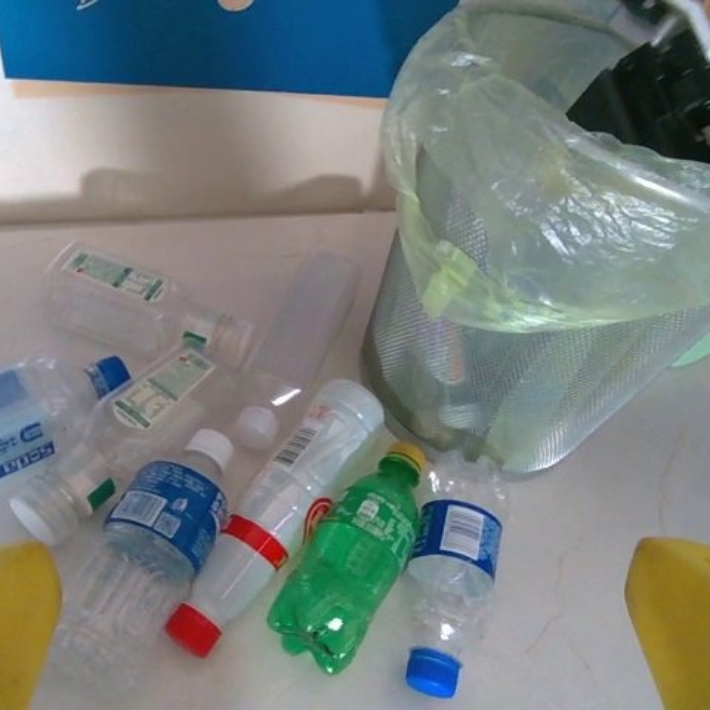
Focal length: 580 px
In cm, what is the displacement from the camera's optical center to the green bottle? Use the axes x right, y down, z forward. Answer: (1.3, 12.8, 34.6)
